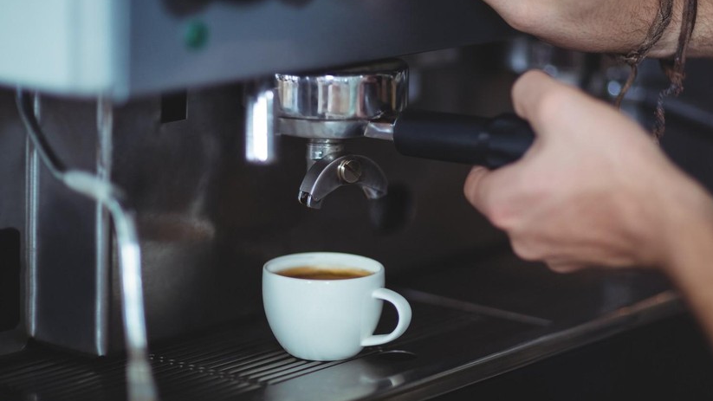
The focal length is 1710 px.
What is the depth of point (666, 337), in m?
1.128
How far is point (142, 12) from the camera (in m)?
0.759
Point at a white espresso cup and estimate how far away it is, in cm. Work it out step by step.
Pixel: (328, 304)
Endpoints: (262, 294), (410, 316)
Span in the image = sqrt((410 - 262)^2 + (316 - 294)^2) = 150 px
Physical span ≈ 8.4 cm
Distance = focal length * physical span / span in the image = 1710 * 8.4 / 150 = 95.8 cm
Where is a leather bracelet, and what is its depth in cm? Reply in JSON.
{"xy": [685, 30], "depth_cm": 100.2}
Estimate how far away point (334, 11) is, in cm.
84.1
